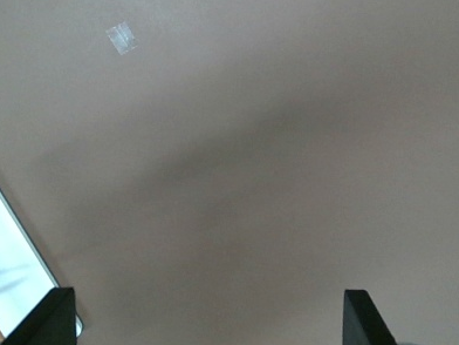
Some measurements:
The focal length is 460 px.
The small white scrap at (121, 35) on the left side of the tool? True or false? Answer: True
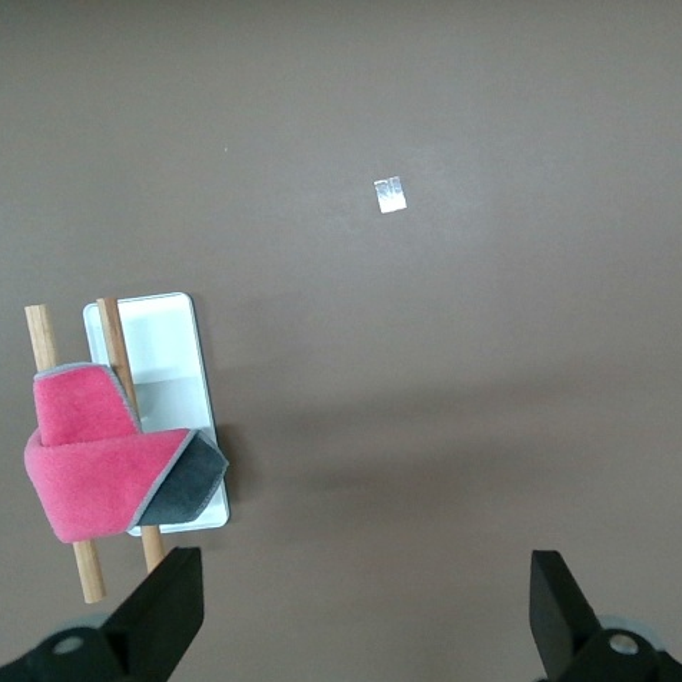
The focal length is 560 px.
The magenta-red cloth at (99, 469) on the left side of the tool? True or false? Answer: True
